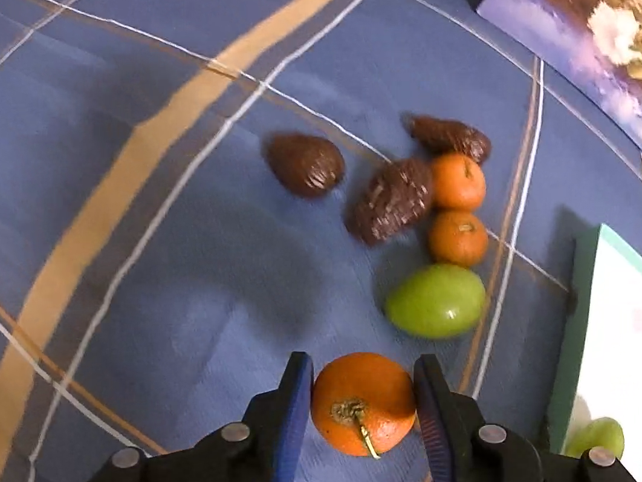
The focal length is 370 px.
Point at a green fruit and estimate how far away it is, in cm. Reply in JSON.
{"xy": [436, 300], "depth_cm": 17.8}
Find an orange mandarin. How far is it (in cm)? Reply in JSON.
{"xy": [362, 403], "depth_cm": 10.4}
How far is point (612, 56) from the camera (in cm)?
32.3
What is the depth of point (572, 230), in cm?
27.4
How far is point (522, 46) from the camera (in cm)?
36.2
